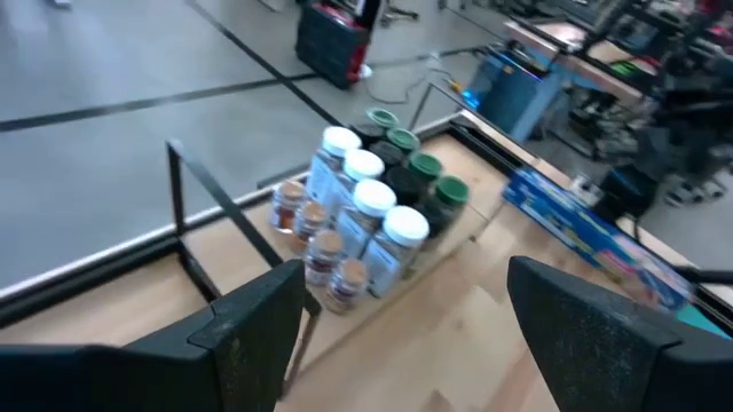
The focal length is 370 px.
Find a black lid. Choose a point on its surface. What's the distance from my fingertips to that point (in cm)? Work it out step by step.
Where the fingertips would meet: at (403, 274), depth ~ 11.0 cm
Black lid: at (408, 187), depth ~ 41.9 cm
Forward = object depth - fingertip depth = 41.9 - 11.0 = 30.9 cm
Right of the fingertips ~ 3.4 cm
Down from the fingertips ~ -4.4 cm
Distance = sqrt(forward**2 + right**2 + down**2) = sqrt(30.9**2 + 3.4**2 + (-4.4)**2) = 31.4 cm
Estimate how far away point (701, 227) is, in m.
2.788
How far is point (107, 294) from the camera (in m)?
0.389
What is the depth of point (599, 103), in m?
2.940
